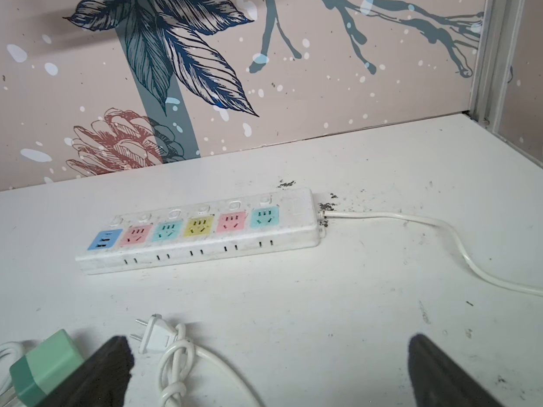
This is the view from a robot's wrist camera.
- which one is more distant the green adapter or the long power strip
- the long power strip
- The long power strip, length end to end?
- around 289 mm
